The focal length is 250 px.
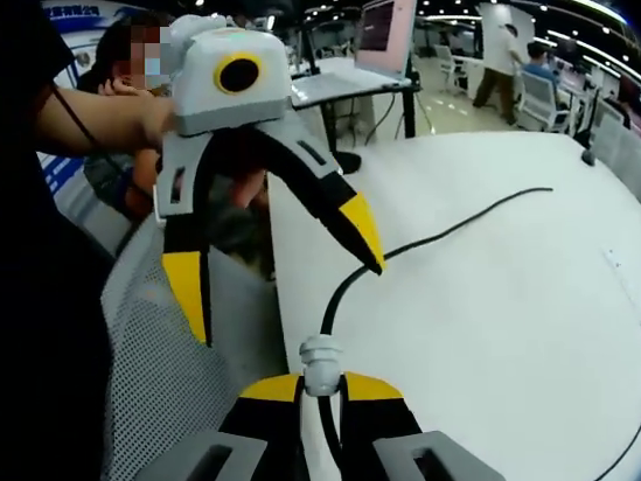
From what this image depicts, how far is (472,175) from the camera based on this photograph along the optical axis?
41.5cm

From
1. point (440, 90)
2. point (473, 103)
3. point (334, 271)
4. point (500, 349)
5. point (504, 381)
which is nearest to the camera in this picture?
point (504, 381)

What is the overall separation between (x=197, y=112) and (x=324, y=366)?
15.5cm

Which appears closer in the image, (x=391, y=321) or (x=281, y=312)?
(x=391, y=321)

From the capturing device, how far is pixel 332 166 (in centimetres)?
15.4

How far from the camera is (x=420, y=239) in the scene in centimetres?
32.7

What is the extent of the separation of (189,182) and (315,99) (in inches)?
16.24

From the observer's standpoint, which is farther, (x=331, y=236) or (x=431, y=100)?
(x=431, y=100)

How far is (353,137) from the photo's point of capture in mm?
2139

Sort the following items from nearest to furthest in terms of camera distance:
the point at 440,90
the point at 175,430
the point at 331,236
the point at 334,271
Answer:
the point at 175,430, the point at 334,271, the point at 331,236, the point at 440,90

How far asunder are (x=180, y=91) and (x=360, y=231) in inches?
5.22

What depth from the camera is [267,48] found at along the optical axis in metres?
0.10

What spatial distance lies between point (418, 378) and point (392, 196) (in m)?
0.29

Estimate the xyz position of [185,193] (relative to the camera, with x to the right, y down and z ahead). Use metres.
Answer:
(-0.074, -0.027, 0.120)

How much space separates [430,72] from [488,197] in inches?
214.12

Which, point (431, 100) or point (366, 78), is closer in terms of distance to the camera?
point (366, 78)

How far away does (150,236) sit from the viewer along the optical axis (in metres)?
0.21

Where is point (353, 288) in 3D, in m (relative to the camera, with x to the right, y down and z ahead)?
(0.040, 0.058, 0.293)

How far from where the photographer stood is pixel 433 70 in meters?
3.95

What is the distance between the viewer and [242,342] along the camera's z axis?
0.25m

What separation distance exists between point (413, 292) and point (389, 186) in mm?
219

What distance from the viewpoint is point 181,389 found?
16.5 centimetres

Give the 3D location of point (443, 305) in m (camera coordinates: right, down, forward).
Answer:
(0.142, 0.073, 0.254)
